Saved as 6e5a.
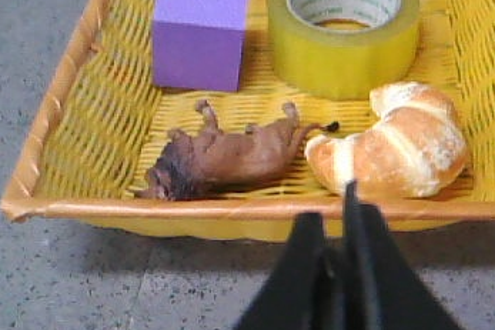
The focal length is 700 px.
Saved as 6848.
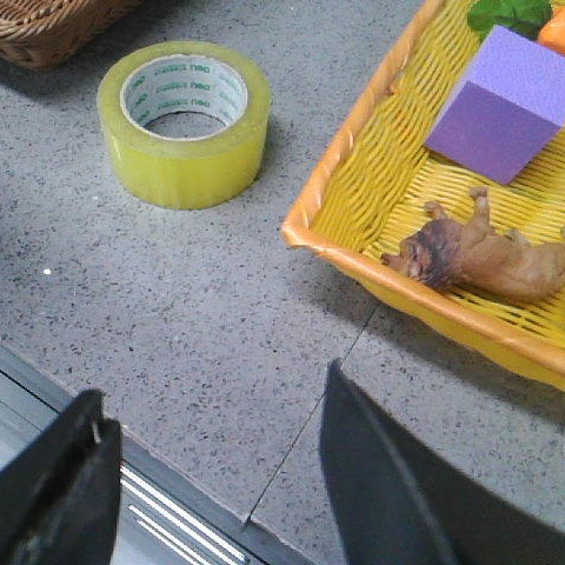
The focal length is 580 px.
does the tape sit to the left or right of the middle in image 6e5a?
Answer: Right.
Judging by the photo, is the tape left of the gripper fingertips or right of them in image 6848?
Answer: Left.
